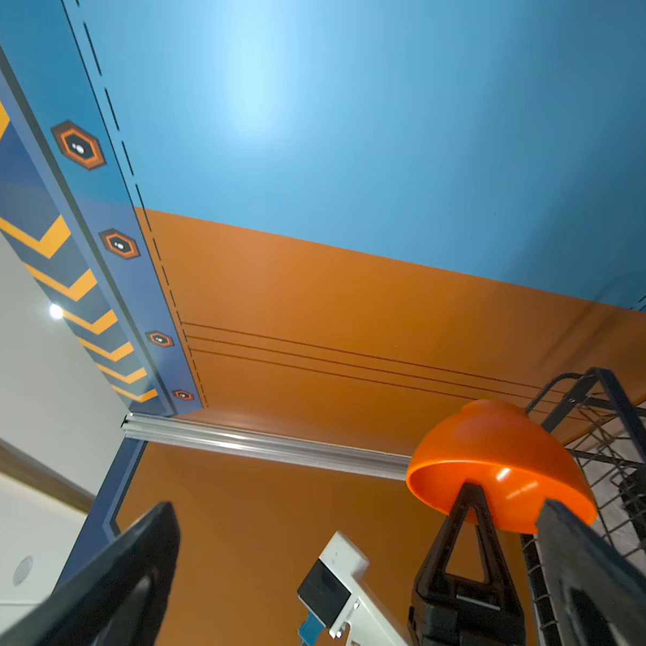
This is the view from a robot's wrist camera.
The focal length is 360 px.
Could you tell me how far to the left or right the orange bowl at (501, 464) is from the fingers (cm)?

Right 8.2 centimetres

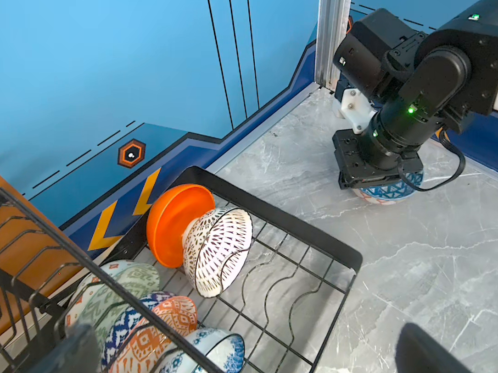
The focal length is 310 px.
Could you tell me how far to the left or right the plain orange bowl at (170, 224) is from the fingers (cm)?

Left 10.1 centimetres

